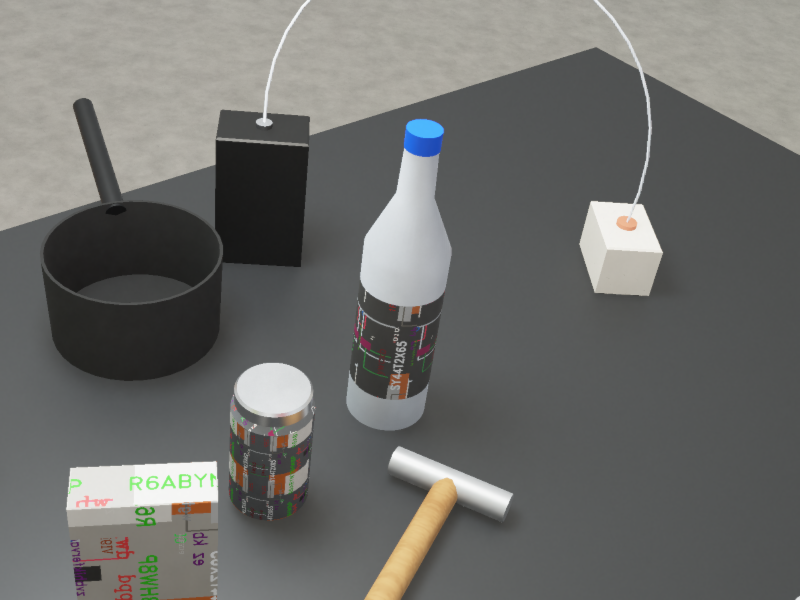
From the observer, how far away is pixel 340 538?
894 mm

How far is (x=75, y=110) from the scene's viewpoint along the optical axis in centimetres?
116.5

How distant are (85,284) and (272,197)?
0.702ft

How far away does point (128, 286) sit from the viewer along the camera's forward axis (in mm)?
1116

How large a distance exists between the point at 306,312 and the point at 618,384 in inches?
13.08

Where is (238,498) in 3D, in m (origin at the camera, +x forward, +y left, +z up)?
(0.889, 0.135, -0.166)

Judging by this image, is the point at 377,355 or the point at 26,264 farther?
the point at 26,264

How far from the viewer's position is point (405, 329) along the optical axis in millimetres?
923

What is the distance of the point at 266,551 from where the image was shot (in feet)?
2.87

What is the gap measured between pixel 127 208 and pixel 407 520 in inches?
17.08

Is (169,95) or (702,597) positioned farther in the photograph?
(169,95)

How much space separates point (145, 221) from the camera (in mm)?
1096

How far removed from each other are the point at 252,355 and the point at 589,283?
0.41m

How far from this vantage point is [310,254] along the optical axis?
1.20 metres

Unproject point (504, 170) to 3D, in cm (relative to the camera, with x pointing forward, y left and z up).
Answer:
(139.8, -13.7, 17.0)

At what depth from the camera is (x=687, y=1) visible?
3.86m

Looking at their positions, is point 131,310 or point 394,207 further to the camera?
point 131,310

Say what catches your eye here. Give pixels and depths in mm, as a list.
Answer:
- hammer [431, 515]: 892 mm
- bottle [401, 292]: 898 mm
